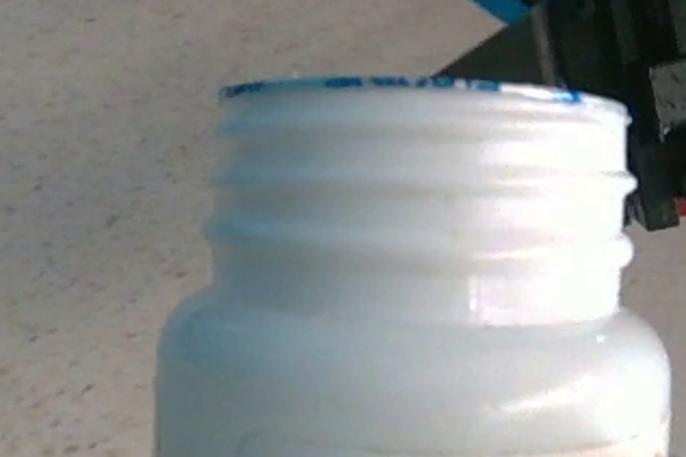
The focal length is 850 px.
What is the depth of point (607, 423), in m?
0.061
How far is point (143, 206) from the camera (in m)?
0.426
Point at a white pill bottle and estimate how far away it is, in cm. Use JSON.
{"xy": [412, 395], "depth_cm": 5.7}
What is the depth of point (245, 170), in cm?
6.5
